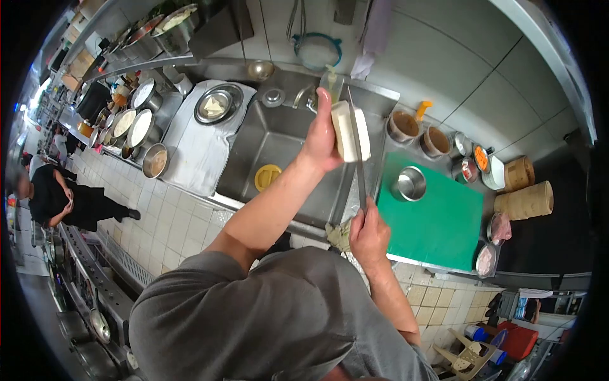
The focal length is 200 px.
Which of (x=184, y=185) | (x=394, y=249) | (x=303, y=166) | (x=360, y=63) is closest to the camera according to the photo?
(x=303, y=166)

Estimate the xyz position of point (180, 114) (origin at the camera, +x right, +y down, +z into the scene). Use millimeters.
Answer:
(-676, -403, 832)

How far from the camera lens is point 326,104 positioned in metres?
0.28

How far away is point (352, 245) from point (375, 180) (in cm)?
43.2

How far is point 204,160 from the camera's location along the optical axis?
76.8 centimetres

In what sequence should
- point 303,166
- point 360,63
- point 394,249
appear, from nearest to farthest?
point 303,166 → point 360,63 → point 394,249

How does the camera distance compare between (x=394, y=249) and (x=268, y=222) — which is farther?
(x=394, y=249)

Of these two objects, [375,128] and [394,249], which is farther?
[375,128]

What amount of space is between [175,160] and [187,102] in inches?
13.09

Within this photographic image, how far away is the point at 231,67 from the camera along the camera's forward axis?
34.60 inches

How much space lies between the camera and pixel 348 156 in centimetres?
28.9

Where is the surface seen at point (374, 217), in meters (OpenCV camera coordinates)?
(0.126, 0.051, 0.343)

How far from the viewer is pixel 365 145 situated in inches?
10.50

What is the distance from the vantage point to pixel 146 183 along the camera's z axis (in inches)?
75.01

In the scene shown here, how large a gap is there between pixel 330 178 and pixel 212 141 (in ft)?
2.08

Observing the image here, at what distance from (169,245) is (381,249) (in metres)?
2.14

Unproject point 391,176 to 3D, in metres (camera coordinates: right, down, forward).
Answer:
(0.335, -0.049, 0.715)

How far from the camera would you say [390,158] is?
0.75 meters

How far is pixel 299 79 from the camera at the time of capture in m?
0.82

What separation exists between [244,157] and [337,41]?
0.71 m

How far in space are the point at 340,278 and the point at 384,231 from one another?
122mm

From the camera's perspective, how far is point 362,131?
0.828 feet
